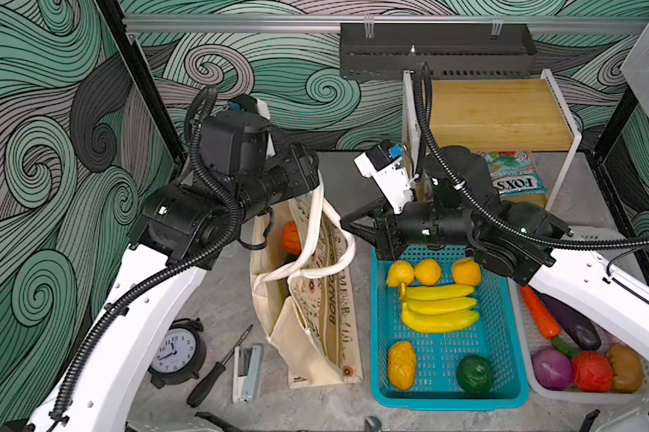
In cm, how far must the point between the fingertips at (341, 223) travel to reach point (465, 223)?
19.3
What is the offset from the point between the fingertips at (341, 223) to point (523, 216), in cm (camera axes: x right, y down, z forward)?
21.1, -1.9, -15.2
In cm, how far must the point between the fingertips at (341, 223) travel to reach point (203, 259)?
26.4
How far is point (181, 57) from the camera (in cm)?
105.2
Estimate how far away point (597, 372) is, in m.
0.778
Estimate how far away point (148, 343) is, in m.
0.409
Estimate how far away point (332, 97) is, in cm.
114.8
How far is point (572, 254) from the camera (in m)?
0.467
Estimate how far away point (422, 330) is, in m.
0.893
